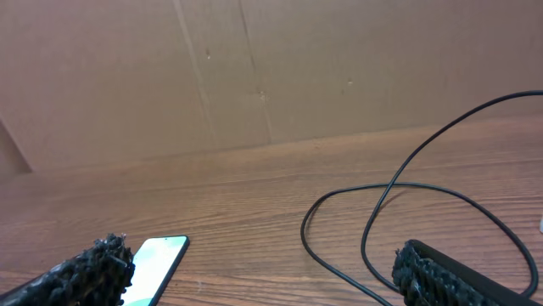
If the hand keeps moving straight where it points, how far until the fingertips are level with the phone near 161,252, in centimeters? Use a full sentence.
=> For the fingertips to be even with the phone near 161,252, the arm must advance 21.8 cm.
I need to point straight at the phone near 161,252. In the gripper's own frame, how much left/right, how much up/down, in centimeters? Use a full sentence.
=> The alignment correction needed for the phone near 161,252 in the end effector's frame is 15.2 cm to the left and 21.6 cm down.
